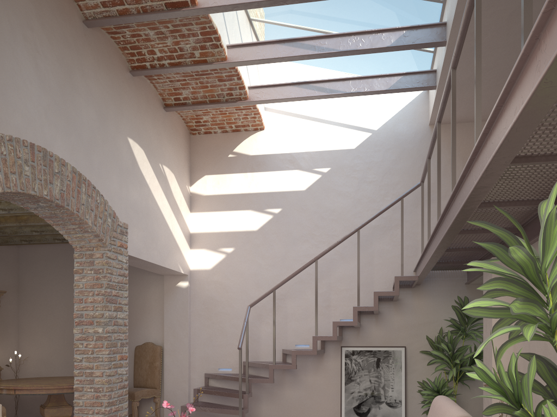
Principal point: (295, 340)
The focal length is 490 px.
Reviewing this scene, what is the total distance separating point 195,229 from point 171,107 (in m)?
1.69

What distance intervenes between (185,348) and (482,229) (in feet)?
15.2

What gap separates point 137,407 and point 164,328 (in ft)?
4.25

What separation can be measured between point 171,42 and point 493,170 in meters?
4.49

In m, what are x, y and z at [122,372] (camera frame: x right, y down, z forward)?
(-1.91, 0.36, 5.46)

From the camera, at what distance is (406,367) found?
267 inches

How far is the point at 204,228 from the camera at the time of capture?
7421 millimetres

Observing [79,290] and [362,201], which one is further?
[362,201]

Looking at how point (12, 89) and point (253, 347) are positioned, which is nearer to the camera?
point (12, 89)

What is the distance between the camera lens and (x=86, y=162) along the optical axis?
15.8 feet

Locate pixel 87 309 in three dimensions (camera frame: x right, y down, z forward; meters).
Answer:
(-2.19, -0.33, 5.20)

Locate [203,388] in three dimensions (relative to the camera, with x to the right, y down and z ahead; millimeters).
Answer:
(-1304, 688, 6983)

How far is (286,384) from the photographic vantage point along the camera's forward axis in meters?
7.21

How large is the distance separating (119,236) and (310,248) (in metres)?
2.77

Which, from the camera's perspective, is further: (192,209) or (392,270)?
(192,209)

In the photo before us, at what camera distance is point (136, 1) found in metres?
4.57

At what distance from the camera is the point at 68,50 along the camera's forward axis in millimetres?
4534

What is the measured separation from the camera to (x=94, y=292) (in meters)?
5.19

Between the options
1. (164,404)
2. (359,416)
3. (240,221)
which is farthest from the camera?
(240,221)

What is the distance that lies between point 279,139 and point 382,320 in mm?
3043

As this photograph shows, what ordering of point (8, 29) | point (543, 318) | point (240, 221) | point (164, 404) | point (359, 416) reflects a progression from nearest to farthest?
point (543, 318) → point (164, 404) → point (8, 29) → point (359, 416) → point (240, 221)

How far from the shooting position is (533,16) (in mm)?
4549

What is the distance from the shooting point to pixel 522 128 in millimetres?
1785
